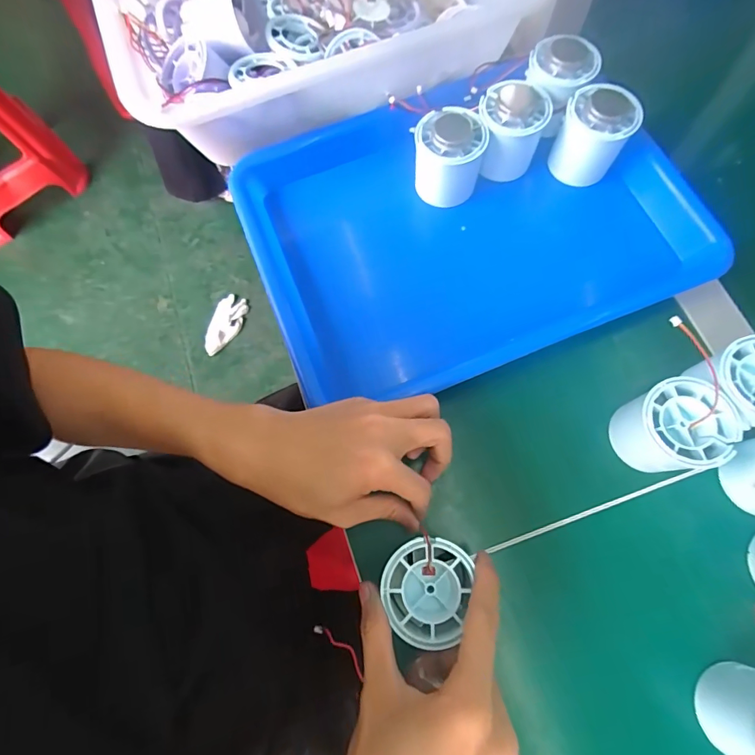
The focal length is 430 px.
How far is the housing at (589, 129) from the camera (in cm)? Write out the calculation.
Edge pixels: (624, 88), (556, 179)
Physical span ~ 9.3 cm
Span in pixels = sqrt((624 - 556)**2 + (179 - 88)**2) = 114 px
Distance from the camera = focal length * physical span / span in pixels = 430 * 9.3 / 114 = 35.1 cm
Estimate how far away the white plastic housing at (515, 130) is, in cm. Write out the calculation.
Edge pixels: (514, 80), (514, 180)
Physical span ~ 8.4 cm
Span in pixels = 180 - 80 = 100 px
Distance from the camera = focal length * physical span / span in pixels = 430 * 8.4 / 100 = 36.1 cm
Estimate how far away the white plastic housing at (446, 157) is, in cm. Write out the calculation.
Edge pixels: (451, 106), (451, 207)
Physical span ~ 8.2 cm
Span in pixels = 207 - 106 = 101 px
Distance from the camera = focal length * physical span / span in pixels = 430 * 8.2 / 101 = 34.9 cm
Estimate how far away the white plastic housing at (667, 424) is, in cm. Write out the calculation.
Edge pixels: (608, 425), (744, 425)
Physical span ~ 9.0 cm
Span in pixels = 744 - 608 = 136 px
Distance from the camera = focal length * physical span / span in pixels = 430 * 9.0 / 136 = 28.5 cm
